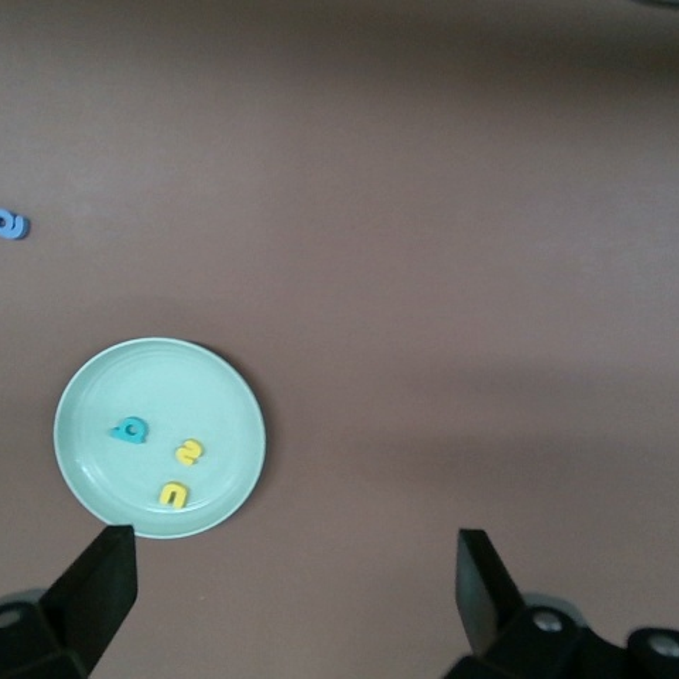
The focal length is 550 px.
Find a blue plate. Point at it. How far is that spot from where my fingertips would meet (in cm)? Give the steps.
Where the fingertips would meet: pixel (301, 541), depth: about 16.4 cm
Blue plate: pixel (174, 385), depth: about 53.1 cm
Ahead = object depth - fingertip depth = 53.1 - 16.4 = 36.7 cm
Right of the fingertips: about -14.7 cm
Down from the fingertips: about -1.7 cm
Straight-line distance = sqrt(ahead^2 + right^2 + down^2) = sqrt(36.7^2 + (-14.7)^2 + (-1.7)^2) = 39.6 cm
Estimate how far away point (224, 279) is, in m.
0.523
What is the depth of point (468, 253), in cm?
52.6
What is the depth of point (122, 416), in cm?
53.4
